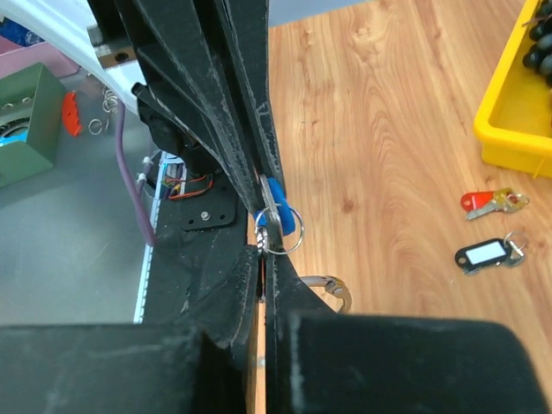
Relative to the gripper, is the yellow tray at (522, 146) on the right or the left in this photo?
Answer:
right
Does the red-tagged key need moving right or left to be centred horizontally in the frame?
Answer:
left
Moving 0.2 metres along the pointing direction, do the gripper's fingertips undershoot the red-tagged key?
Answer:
No
